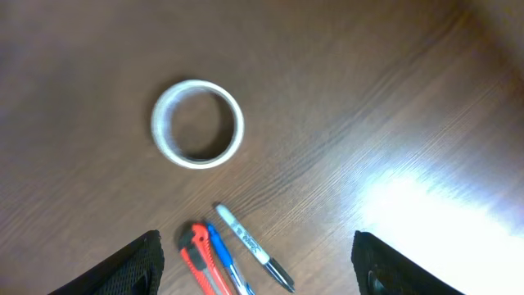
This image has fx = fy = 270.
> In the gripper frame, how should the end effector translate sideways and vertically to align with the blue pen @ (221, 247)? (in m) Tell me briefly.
Go 0.045m to the left and 0.160m down.
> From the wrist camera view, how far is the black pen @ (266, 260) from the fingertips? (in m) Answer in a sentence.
From the end effector fingertips to the black pen @ (266, 260) it is 0.234m.
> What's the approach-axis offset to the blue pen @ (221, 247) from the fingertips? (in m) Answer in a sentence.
Ignoring sideways offset, the blue pen @ (221, 247) is ahead of the fingertips along the gripper's axis by 0.157m.
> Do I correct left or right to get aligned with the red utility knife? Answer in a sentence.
The lateral correction needed for the red utility knife is to the left.
